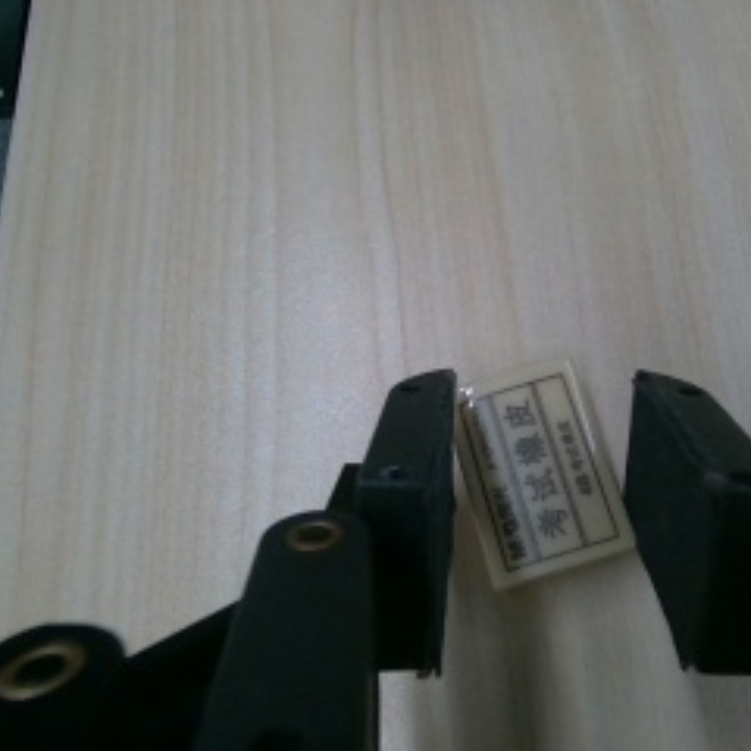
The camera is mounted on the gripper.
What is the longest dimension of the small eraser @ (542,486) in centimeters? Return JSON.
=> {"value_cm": 3.1}
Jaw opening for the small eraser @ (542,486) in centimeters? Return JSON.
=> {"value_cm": 2.1}
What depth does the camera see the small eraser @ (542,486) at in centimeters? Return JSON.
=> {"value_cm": 10.4}
